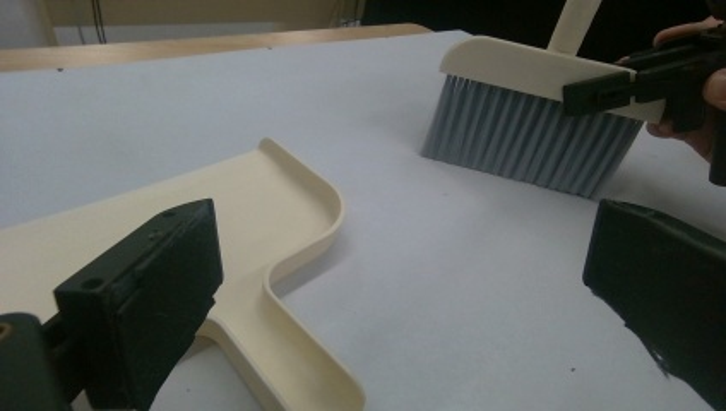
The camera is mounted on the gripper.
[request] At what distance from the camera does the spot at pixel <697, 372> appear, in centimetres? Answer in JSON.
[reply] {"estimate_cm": 6.5}
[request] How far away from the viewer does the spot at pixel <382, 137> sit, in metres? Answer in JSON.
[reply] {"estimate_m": 0.318}
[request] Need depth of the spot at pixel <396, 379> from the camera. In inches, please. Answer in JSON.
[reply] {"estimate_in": 6.3}
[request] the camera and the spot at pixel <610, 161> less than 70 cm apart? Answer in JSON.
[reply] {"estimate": true}
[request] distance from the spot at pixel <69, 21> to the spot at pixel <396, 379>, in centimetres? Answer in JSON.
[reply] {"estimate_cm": 155.1}
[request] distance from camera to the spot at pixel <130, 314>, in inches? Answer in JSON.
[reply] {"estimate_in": 2.3}
